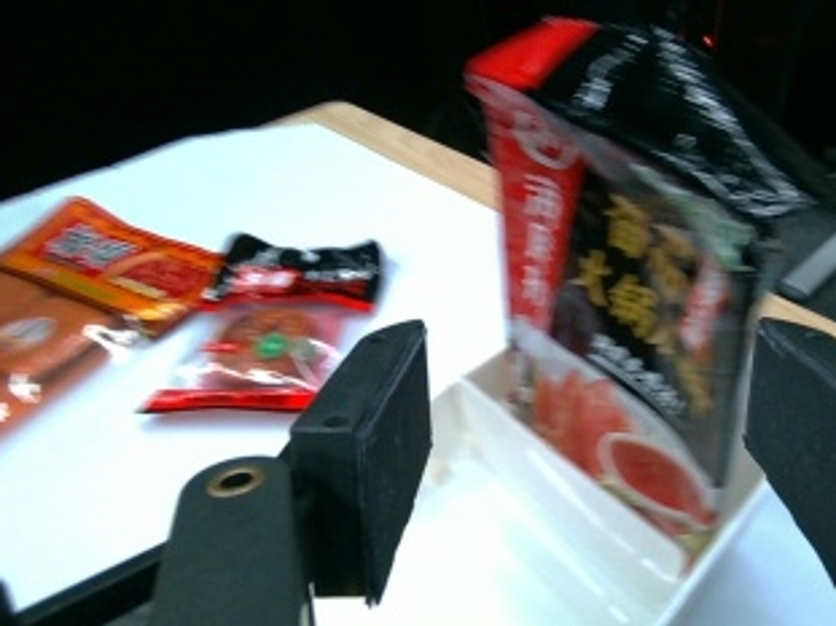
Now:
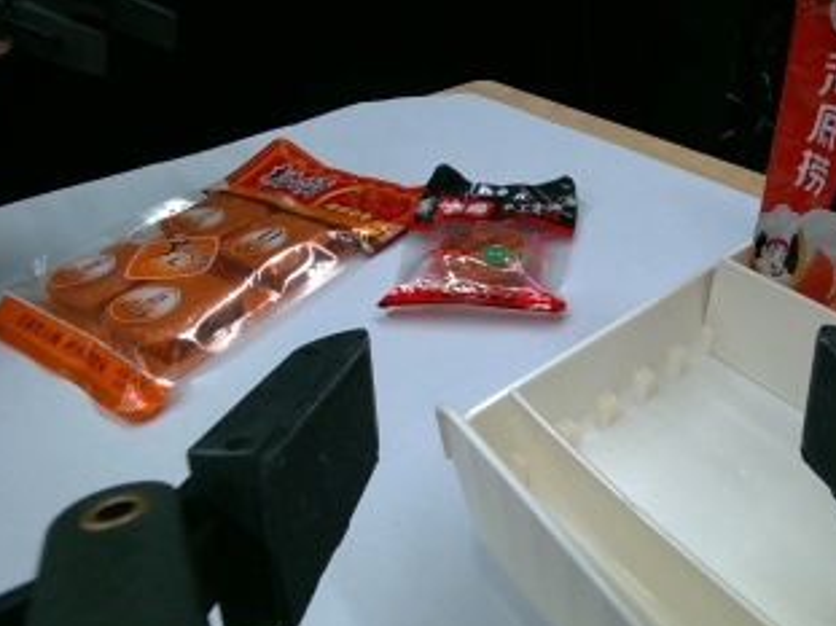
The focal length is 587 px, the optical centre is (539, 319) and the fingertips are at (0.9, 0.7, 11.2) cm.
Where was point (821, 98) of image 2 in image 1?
[527, 216]
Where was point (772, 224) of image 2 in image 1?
[515, 333]
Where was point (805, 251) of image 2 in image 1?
[537, 369]
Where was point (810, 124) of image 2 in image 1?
[524, 240]
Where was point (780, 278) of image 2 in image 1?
[520, 394]
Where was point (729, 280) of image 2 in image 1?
[470, 399]
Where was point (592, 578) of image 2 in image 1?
out of view
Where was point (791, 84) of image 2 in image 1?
[505, 195]
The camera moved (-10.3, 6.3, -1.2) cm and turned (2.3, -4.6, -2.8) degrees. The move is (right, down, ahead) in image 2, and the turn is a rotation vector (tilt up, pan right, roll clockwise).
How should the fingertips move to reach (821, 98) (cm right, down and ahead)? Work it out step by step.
In image 1: (527, 216)
Lens distortion: small
Without the rotation = (527, 216) rotated by (-2.3, 4.6, 2.8) degrees = (579, 241)
Disparity in x = 579 − 821 = -242 px
Pixels from centre = 579 − 539 = 40 px
Depth = (focal length × move right − pixels from centre × move ahead) ÷ disparity = (587 × (-10.3) − 40 × (-1.2)) ÷ (-242) = (-6046.1 − (-48)) ÷ (-242) = -5998.1 ÷ (-242) = 24.8 cm
Right of the camera ≈ 12.0 cm
Down from the camera ≈ -9.5 cm
Offset = (right, down, depth) − fingertips = (12.0, -9.5, 24.8) − (0.9, 0.7, 11.2) = (11.1, -10.2, 13.6) cm
If I closed now, would that point be between the fingertips? no
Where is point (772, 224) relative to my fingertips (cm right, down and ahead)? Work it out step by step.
In image 1: (515, 333)
Lens distortion: small
Without the rotation = (515, 333) rotated by (-2.3, 4.6, 2.8) degrees = (561, 357)
Disparity in x = 561 − 772 = -211 px
Pixels from centre = 561 − 539 = 22 px
Depth = (focal length × move right − pixels from centre × move ahead) ÷ disparity = (587 × (-10.3) − 22 × (-1.2)) ÷ (-211) = (-6046.1 − (-26.4)) ÷ (-211) = -6019.7 ÷ (-211) = 28.5 cm
Right of the camera = (x − centre x) × depth ÷ focal length = (772 − 539) × 28.5 ÷ 587 = 11.3 cm
Down from the camera = (y − centre y) × depth ÷ focal length = (224 − 319) × 28.5 ÷ 587 = -4.6 cm
Offset = (right, down, depth) − fingertips = (11.3, -4.6, 28.5) − (0.9, 0.7, 11.2) = (10.4, -5.3, 17.3) cm
If I closed now, would that point be between the fingertips? no
